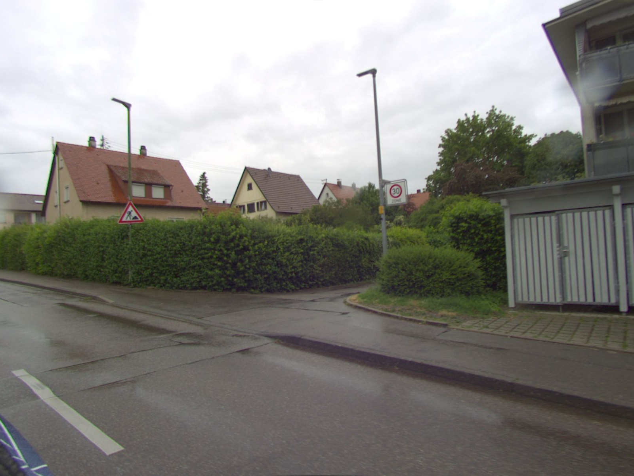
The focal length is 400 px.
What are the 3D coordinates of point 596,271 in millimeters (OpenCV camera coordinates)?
(4826, 567, 6788)

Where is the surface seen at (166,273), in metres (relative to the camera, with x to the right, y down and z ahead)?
(-4.82, 1.10, 12.72)

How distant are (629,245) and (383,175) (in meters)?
5.83

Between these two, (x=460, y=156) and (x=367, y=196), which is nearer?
(x=460, y=156)

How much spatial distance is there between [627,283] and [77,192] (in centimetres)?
3248

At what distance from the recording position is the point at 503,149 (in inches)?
1401

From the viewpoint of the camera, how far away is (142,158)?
1460 inches

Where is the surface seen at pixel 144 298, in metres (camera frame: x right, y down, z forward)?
(-5.61, 1.89, 12.87)

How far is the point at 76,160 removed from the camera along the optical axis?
3198 cm

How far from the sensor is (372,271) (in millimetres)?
18961

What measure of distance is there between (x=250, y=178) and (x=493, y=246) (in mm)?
39623

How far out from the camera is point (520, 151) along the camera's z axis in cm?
3368

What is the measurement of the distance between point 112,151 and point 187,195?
26.3ft

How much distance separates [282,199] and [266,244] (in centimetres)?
3334

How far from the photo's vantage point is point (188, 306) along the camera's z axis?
41.6 ft

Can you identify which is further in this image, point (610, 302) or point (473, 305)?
point (473, 305)

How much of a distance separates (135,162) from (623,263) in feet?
122

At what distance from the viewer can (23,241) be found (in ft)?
73.5

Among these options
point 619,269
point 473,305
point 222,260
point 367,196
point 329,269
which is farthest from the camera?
point 367,196

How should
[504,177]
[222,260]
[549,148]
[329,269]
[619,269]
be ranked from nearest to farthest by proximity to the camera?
[619,269] < [222,260] < [329,269] < [549,148] < [504,177]

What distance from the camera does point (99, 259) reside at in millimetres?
14436

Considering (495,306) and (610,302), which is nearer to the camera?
(610,302)

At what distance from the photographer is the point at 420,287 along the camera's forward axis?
863cm
